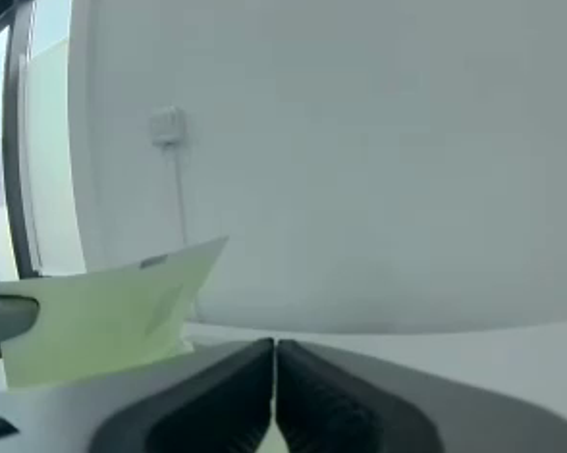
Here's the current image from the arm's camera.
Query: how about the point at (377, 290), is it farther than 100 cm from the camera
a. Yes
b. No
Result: b.
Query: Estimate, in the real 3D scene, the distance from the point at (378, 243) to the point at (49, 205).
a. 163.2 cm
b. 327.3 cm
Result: a.
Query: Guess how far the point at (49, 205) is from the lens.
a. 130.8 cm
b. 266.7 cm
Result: a.
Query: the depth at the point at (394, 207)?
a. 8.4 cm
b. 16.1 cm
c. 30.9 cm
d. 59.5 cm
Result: d.
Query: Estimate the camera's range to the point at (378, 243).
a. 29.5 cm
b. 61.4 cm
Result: b.
